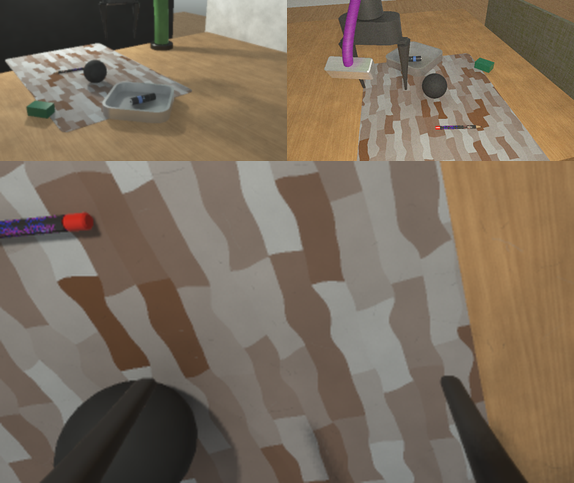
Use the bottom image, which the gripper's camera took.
Aligning the TCP with the ball at (142, 452) requires a shift to the left.
Measured along the approach axis, the fingertips are short of the ball at (142, 452) by 4.5 centimetres.
The vertical component of the ball at (142, 452)'s offset from the gripper axis, in the wrist image, is 7.5 centimetres down.
